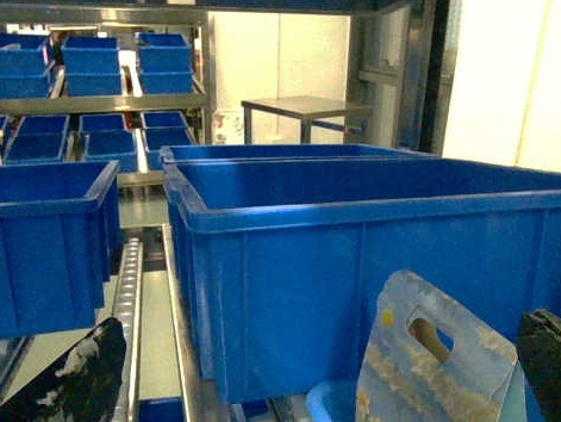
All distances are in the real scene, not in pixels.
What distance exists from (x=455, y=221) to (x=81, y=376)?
15.42 inches

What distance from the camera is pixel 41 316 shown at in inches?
23.24

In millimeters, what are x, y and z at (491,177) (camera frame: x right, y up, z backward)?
(305, 50, -688)

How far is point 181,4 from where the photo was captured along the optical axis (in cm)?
86.8

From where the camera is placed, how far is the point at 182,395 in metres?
0.42

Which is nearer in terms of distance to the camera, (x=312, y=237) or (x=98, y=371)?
(x=98, y=371)

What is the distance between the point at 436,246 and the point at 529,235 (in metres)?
0.10

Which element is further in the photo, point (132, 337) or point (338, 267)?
point (132, 337)

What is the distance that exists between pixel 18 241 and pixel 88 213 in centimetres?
8.4

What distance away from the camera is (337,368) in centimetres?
42.4

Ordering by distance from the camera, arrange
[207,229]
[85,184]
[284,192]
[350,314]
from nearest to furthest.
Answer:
[207,229] < [350,314] < [284,192] < [85,184]

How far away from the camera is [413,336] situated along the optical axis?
11.62 inches

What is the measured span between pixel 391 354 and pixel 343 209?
121 mm

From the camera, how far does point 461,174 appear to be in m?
0.75

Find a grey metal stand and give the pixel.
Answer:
(304,111)

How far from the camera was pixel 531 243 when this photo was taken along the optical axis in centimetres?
45.7

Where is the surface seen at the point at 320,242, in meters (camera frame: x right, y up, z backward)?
(0.033, -0.025, -0.386)

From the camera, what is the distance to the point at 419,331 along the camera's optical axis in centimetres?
29.5
